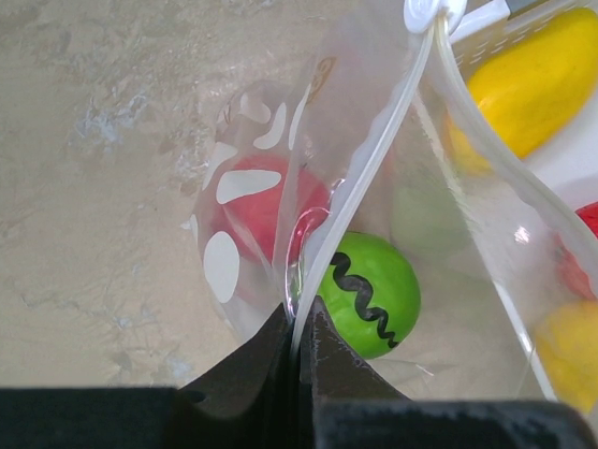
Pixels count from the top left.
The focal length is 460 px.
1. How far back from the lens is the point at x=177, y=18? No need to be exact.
~0.36 m
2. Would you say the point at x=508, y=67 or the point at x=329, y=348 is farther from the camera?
the point at x=508, y=67
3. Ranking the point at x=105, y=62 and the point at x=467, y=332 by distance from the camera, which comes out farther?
the point at x=105, y=62
